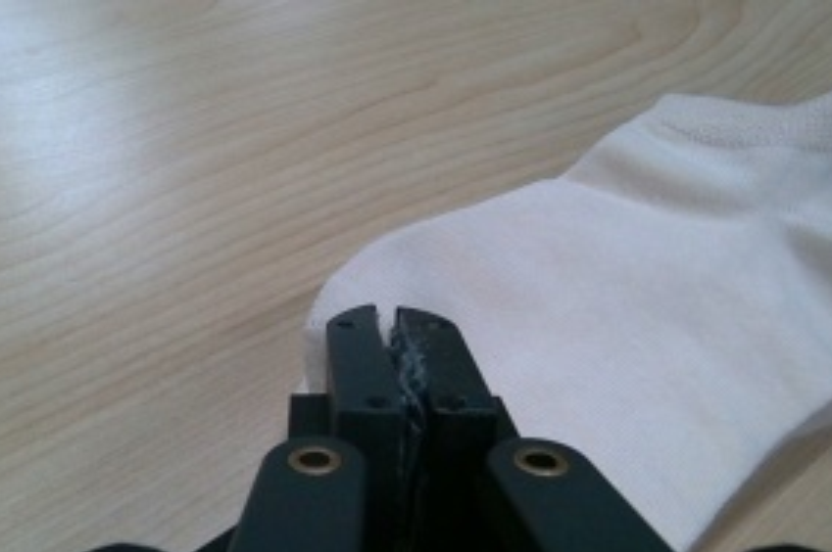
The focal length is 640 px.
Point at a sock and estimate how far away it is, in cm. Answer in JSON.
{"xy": [689, 292], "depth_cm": 14.7}
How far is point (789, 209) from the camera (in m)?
0.16
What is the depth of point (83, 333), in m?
0.17
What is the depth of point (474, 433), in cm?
8.1
